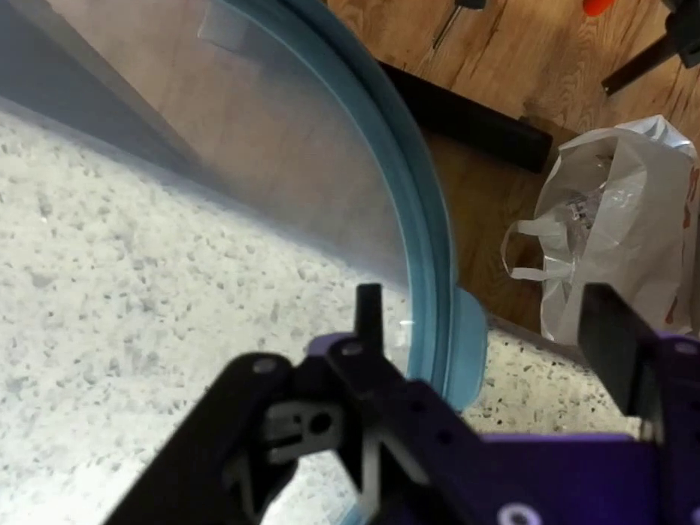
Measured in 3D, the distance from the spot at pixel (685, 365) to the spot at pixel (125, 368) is 0.183 m.
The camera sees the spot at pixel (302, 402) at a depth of 0.114 m.
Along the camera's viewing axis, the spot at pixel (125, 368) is 0.210 m out.
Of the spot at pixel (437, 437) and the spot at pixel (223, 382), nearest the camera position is the spot at pixel (437, 437).
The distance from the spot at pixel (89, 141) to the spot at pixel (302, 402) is 0.150 m.
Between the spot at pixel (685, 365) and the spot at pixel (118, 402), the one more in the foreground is the spot at pixel (685, 365).
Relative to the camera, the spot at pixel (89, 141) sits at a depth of 0.212 m.
